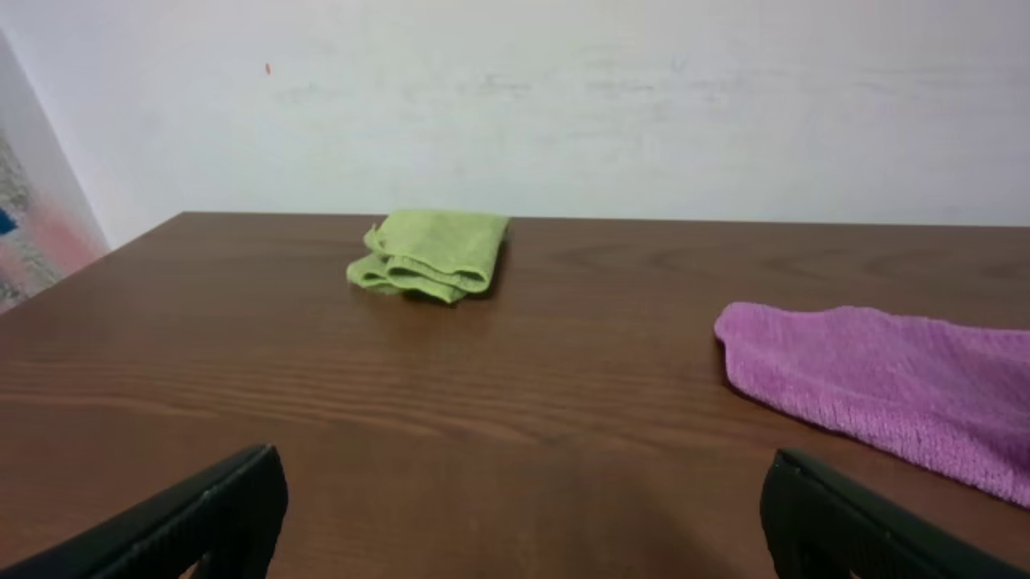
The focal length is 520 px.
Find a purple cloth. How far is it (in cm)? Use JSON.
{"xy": [913, 383], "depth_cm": 35.2}
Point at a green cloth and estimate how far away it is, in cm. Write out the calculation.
Location: (430, 258)
Opposite edges: (366, 243), (495, 261)
Span in the image = sqrt((495 - 366)^2 + (261 - 243)^2) = 130 px
Actual span ≈ 12.4 cm
Depth = focal length * actual span / span in the image = 520 * 12.4 / 130 = 49.6 cm
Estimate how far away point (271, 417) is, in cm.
35.5
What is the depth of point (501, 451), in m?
0.32
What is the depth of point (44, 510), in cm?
29.7
